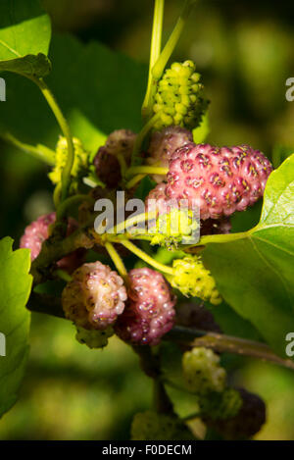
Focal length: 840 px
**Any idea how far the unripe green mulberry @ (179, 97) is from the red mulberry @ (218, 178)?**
Roughly 2.3 cm

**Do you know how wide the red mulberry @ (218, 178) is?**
Roughly 1.5 cm

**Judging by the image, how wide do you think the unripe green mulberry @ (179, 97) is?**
Roughly 1.1 cm

